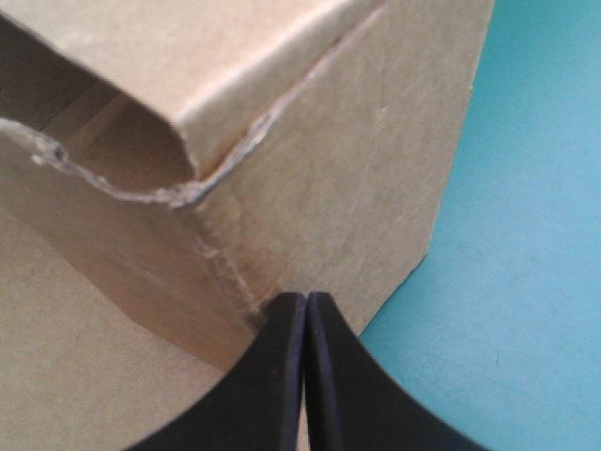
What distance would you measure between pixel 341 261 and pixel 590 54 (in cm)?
23.5

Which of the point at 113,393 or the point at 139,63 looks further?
the point at 113,393

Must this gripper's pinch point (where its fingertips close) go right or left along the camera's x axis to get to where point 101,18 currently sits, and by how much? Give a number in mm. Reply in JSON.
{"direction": "left", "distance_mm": 35}

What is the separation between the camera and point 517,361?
222 millimetres

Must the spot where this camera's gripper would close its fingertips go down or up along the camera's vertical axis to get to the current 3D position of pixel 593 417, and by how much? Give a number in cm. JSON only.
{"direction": "down", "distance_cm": 6.3}

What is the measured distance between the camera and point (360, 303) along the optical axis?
20.2cm

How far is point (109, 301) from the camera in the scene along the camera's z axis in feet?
0.91

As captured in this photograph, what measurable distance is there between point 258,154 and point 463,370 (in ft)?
0.62

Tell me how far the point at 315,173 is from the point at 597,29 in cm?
27.7

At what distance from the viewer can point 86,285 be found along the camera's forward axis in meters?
0.29

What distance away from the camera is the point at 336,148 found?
0.11m

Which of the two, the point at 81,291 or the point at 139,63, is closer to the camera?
the point at 139,63

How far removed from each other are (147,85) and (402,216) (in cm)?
13.2

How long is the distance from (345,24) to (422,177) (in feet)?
0.34

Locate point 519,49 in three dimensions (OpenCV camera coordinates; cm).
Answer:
(13.8, -9.7, 29.4)

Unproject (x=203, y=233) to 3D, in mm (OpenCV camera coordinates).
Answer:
(-17, 5, 84)

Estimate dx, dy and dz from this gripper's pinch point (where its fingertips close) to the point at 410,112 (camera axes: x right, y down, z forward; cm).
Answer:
(3.0, -5.8, 0.9)

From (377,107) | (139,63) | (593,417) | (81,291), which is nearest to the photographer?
(139,63)

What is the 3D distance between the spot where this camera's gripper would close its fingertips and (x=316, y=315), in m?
0.02

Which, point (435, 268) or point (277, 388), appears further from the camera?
point (435, 268)

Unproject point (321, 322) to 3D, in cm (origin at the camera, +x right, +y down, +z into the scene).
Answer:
(0.5, 2.6, 10.0)

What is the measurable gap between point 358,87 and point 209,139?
41 mm

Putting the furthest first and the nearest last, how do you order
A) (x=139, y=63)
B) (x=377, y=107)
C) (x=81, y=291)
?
1. (x=81, y=291)
2. (x=377, y=107)
3. (x=139, y=63)

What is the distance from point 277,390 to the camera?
7.5 centimetres

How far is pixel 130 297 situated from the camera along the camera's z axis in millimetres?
209

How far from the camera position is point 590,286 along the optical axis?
0.752ft

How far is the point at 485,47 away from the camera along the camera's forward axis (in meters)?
0.30
